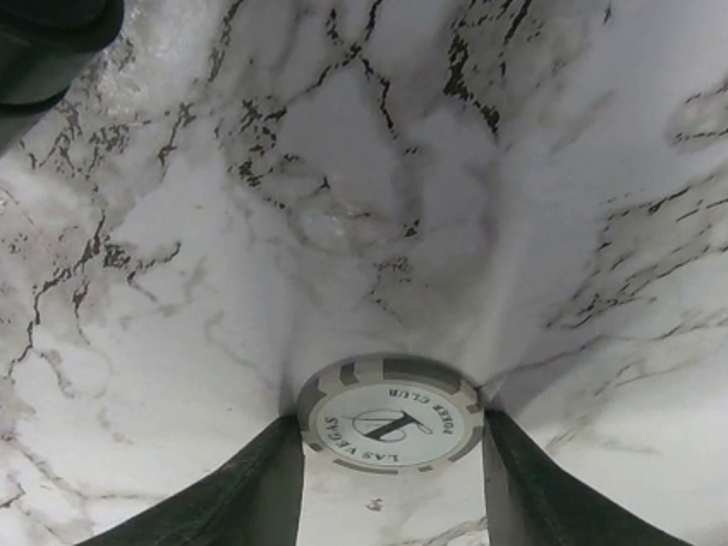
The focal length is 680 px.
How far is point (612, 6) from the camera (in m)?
0.080
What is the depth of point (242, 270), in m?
0.113
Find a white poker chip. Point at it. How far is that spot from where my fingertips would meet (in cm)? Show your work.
Where the fingertips would meet: at (394, 431), depth: about 14.9 cm
White poker chip: at (388, 414), depth: about 14.0 cm
Forward = object depth - fingertip depth = 14.0 - 14.9 = -0.9 cm
Right of the fingertips: about -0.1 cm
Down from the fingertips: about -0.5 cm
Distance = sqrt(forward^2 + right^2 + down^2) = sqrt((-0.9)^2 + (-0.1)^2 + (-0.5)^2) = 1.0 cm
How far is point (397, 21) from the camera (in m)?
0.081
